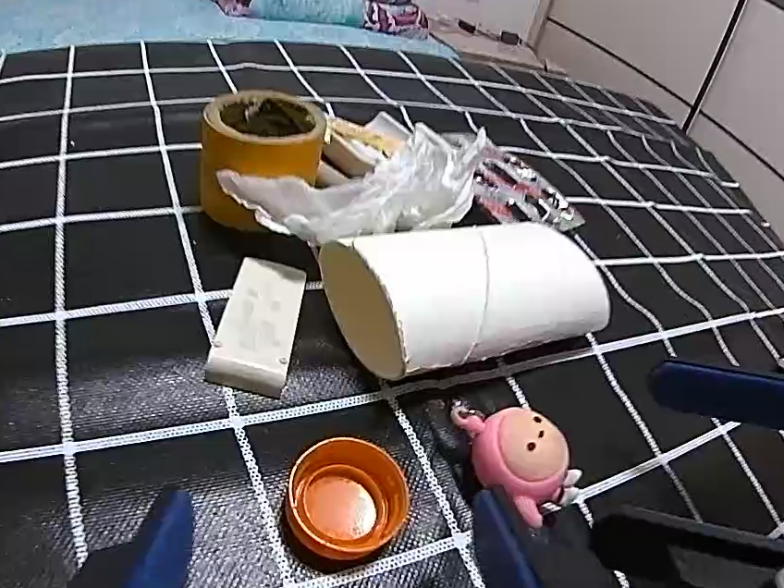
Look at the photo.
Toward which side of the frame must the white paper roll near 458,301 be moved to get to the flat white box near 254,324? Say left or right. -> left
Holding the camera still, in which sideways direction must the yellow tape roll near 261,153 be moved to be centred in the image? -> right
What displacement of the white paper roll near 458,301, in camera-frame left/right, up/down and forward/back, would make it coincide with the orange cap near 347,497? I need it in inches. Use signs: + is left and up and forward. -> (+1.3, -2.1, -0.9)
Is the flat white box near 254,324 narrow enough for the jaws at an opening of 0.4 inches? -> no
On the screen, which way vertically is the orange cap near 347,497 from the yellow tape roll near 261,153? Up or down? -> down
